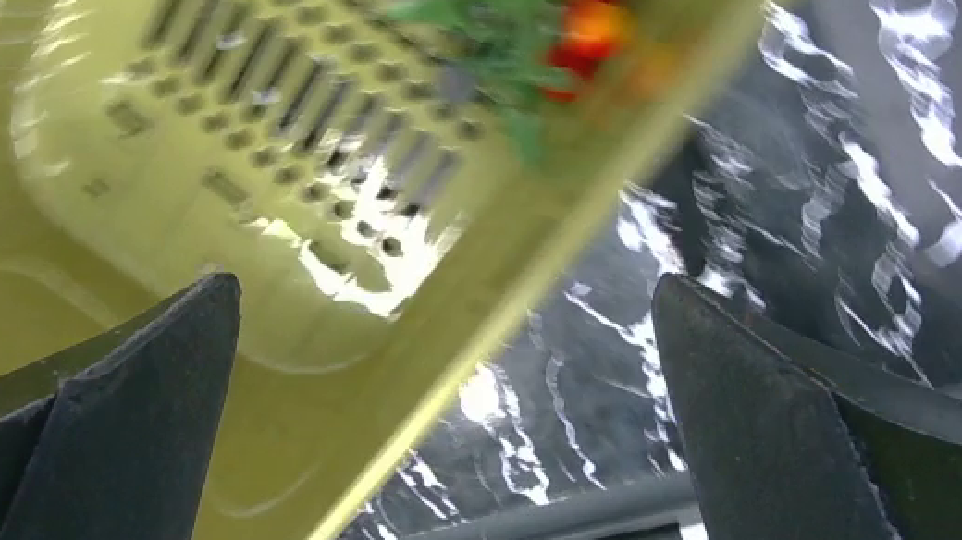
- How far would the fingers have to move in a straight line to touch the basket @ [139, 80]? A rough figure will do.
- 292 mm
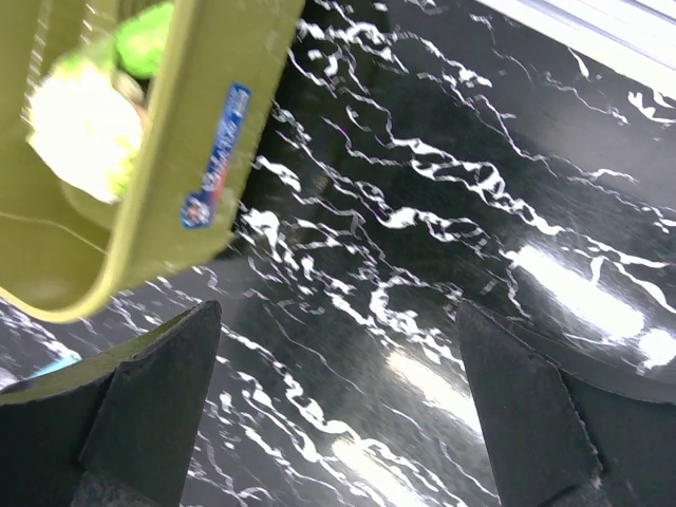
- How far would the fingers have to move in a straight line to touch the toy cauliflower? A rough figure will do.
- 336 mm
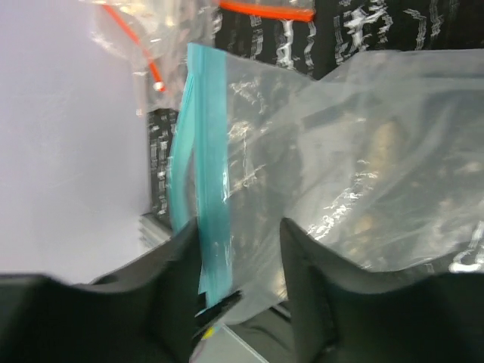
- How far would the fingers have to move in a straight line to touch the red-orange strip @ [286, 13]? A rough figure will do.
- 356 mm
